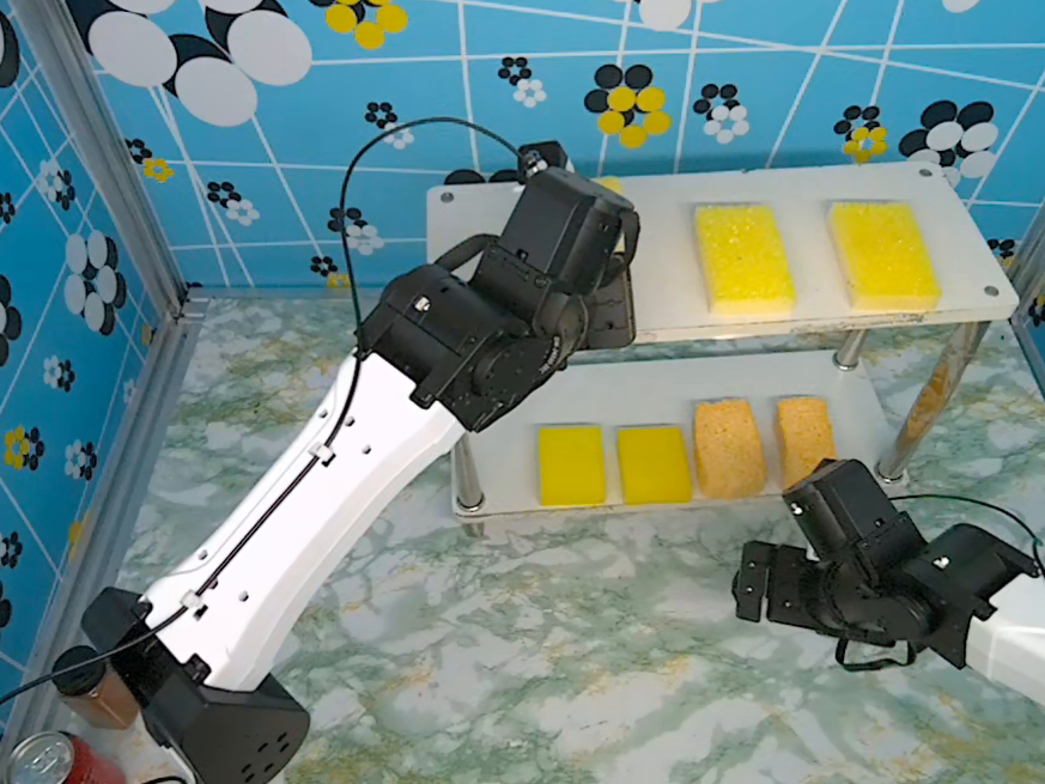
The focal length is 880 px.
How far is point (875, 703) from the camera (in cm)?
87.5
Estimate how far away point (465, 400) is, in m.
0.471
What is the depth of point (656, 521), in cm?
100.9
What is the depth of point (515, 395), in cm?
49.9
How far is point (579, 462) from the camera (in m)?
0.970
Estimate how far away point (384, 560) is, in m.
0.976
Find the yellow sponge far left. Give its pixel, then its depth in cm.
(569, 459), 97.2 cm
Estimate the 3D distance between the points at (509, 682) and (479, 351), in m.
0.544
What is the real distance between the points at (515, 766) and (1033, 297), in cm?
94.7
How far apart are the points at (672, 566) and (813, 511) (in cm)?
34.4
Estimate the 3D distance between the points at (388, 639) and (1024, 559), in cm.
61.1
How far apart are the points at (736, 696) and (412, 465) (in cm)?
55.8
